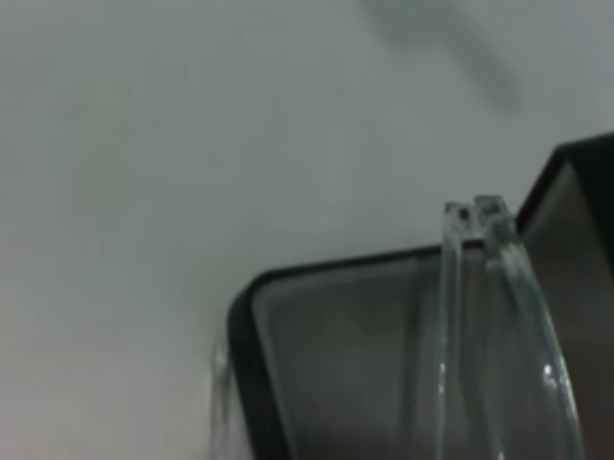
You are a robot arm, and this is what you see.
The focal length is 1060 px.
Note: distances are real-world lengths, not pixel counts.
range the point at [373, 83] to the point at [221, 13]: 4cm
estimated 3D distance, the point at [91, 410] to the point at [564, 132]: 15cm
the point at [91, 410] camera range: 22cm
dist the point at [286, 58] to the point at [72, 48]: 5cm
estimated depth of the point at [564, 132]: 29cm
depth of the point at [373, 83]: 27cm
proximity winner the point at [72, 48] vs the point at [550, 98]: the point at [72, 48]
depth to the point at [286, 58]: 27cm
